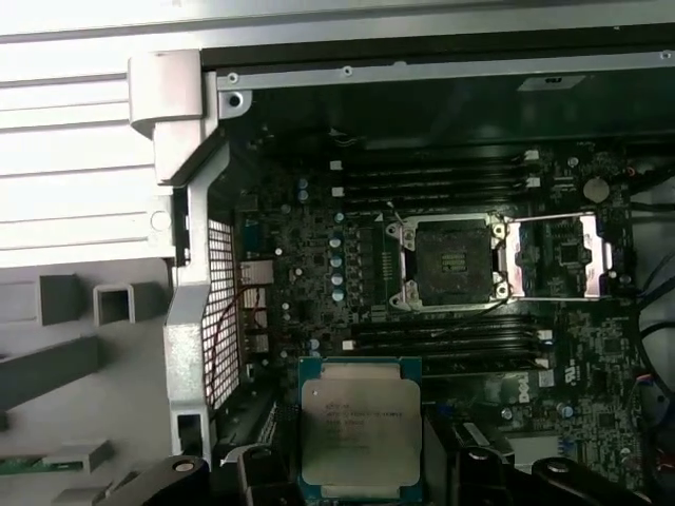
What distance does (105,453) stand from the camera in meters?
0.340

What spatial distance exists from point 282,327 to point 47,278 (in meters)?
0.181

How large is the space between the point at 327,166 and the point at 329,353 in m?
0.144

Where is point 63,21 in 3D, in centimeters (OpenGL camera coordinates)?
(-23.2, 20.2, -35.4)

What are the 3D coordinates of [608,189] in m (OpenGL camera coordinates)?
(0.211, 0.053, -0.321)

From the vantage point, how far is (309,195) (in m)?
0.327

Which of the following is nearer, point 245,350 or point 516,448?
point 245,350

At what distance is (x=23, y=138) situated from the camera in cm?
35.4

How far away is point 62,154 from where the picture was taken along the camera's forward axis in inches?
13.90

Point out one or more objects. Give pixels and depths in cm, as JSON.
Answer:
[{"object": "green motherboard", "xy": [316, 264], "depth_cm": 32.8}]

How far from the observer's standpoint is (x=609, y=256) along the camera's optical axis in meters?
0.278

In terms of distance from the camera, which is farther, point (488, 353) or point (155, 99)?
point (488, 353)

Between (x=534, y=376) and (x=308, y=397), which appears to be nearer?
(x=308, y=397)

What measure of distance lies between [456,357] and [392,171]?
0.154 meters

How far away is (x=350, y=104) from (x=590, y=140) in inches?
8.74

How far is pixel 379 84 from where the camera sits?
18.6 centimetres

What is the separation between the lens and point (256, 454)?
0.109 meters

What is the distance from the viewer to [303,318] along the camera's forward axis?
12.89 inches
